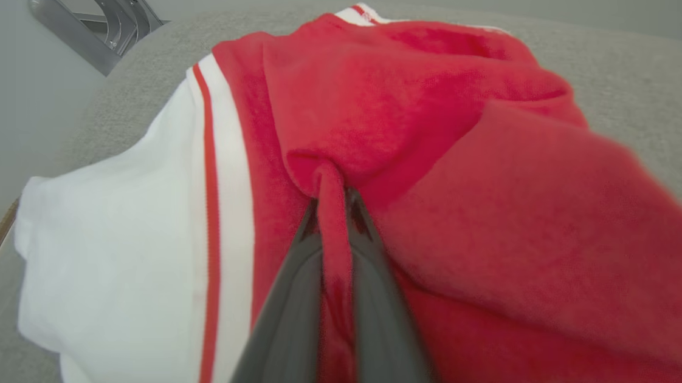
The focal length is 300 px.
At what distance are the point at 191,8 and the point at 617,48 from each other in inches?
23.94

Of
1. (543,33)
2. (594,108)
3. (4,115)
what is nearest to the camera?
(594,108)

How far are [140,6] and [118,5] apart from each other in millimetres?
39

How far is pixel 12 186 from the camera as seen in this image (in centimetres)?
36.9

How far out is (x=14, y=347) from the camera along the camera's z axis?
106 mm

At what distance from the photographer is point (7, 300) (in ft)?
0.376

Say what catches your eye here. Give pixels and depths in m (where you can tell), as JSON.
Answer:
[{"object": "table", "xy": [637, 75], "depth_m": 0.125}, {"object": "garment", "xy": [399, 112]}]

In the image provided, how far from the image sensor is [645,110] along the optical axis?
4.57 inches

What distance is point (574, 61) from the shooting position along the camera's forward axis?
13.1 cm

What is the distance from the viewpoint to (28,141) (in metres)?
0.381

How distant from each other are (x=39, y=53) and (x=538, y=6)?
0.687 metres

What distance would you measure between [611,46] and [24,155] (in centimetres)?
62.5

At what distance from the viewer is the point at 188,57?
16.0 centimetres

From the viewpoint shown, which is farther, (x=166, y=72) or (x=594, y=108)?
(x=166, y=72)

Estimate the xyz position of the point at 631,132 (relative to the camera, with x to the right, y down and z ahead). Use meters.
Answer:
(0.111, -0.023, 0.112)

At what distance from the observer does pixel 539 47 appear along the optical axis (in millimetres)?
138

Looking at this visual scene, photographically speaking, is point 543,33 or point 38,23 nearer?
point 543,33

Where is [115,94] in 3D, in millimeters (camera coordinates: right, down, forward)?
(-129, -56, 158)
